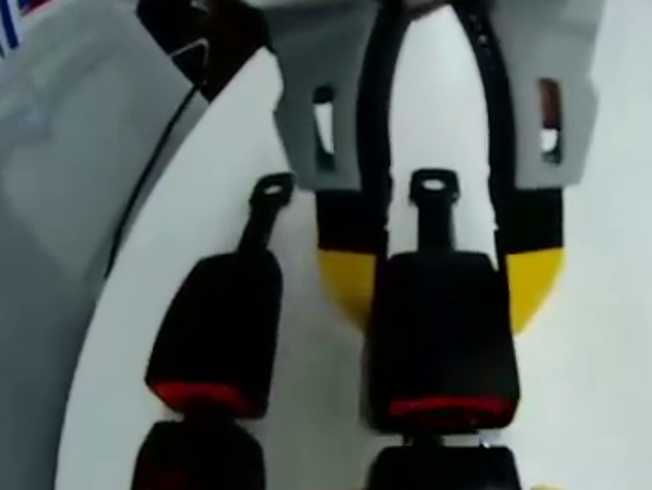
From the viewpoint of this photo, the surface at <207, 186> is 0.280 m away.
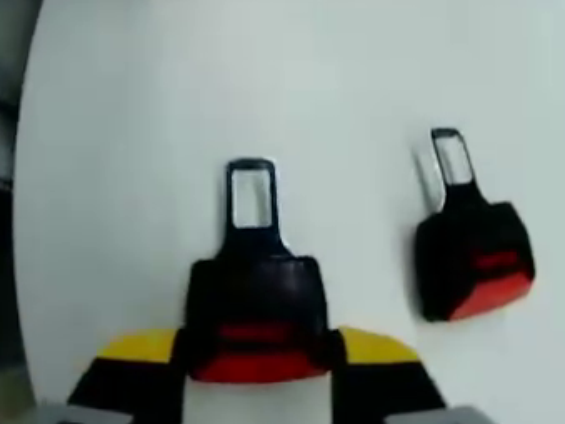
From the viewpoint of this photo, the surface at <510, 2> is 0.220 m away.
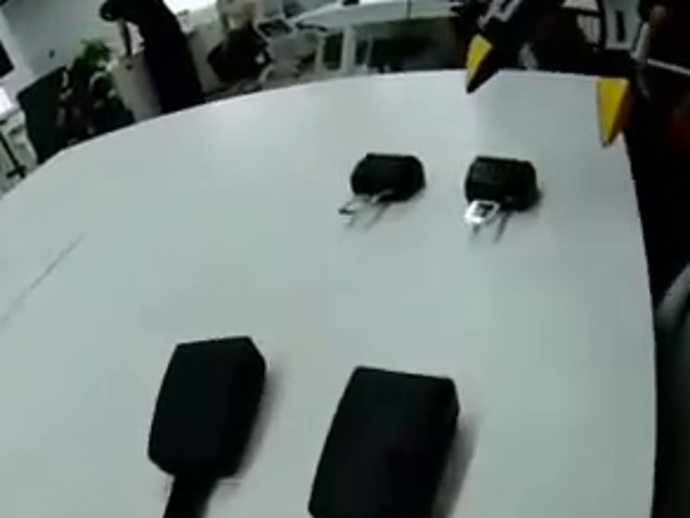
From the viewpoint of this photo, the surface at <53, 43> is 4.245 m away.
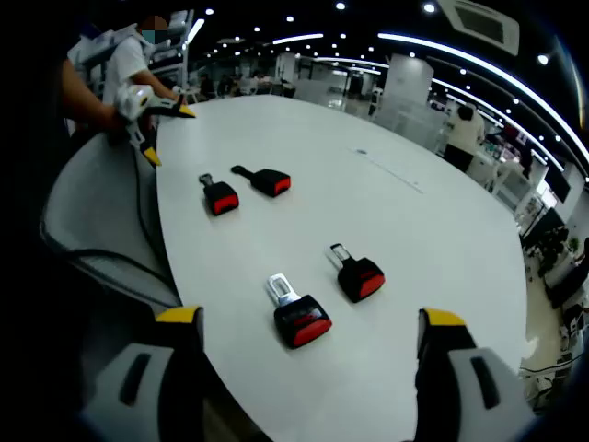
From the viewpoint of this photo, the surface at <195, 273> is 0.230 m away.
